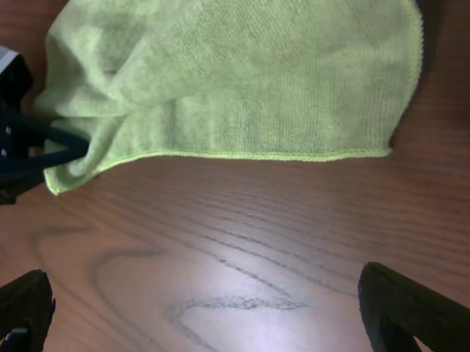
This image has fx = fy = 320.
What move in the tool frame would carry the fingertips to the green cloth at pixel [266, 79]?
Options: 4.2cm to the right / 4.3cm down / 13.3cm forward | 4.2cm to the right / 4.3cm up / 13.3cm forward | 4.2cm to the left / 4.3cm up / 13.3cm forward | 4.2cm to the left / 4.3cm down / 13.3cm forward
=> 4.2cm to the right / 4.3cm up / 13.3cm forward
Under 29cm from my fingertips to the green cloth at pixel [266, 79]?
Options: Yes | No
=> Yes
